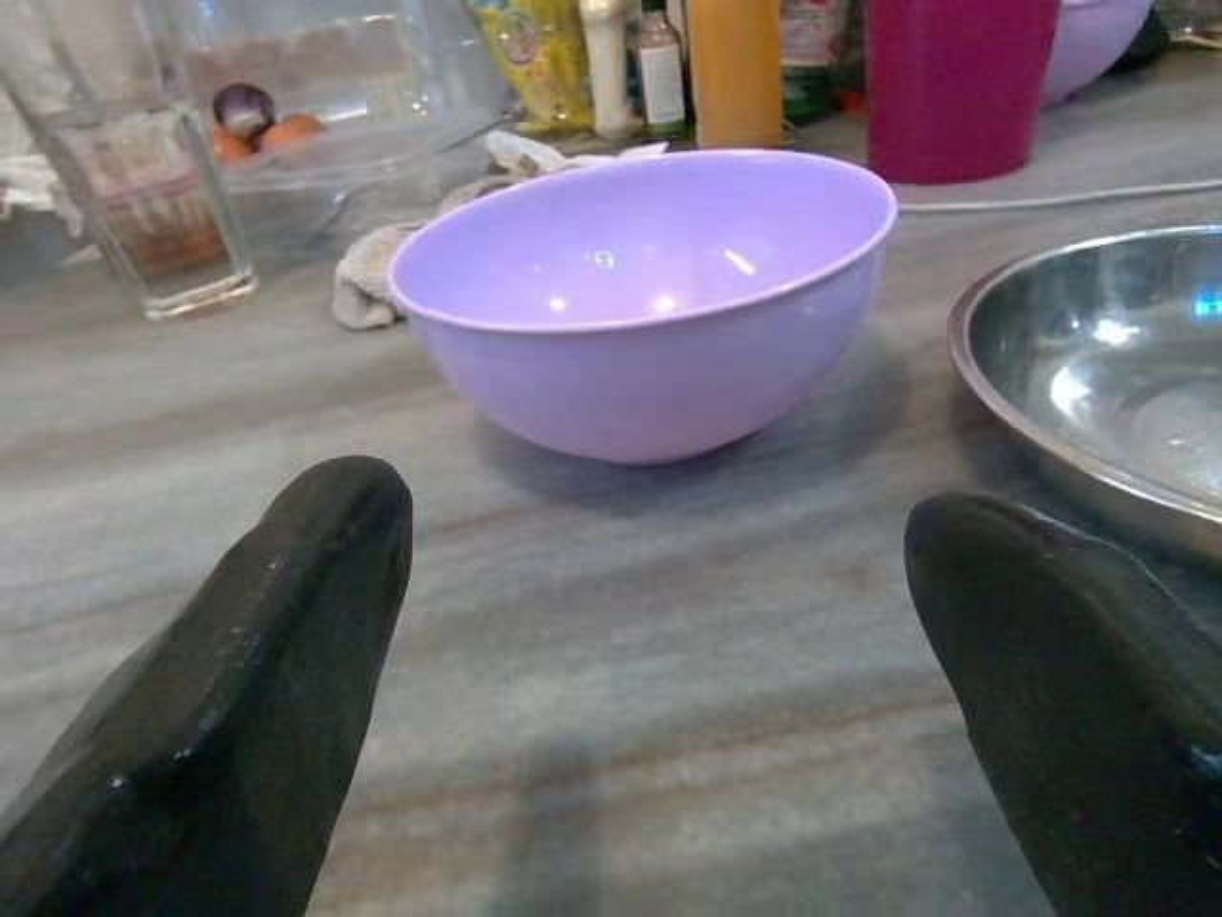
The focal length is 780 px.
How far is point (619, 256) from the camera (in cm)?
27.5
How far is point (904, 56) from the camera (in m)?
0.386
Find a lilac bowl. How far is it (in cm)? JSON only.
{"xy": [646, 300], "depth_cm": 27.3}
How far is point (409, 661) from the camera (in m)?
0.180
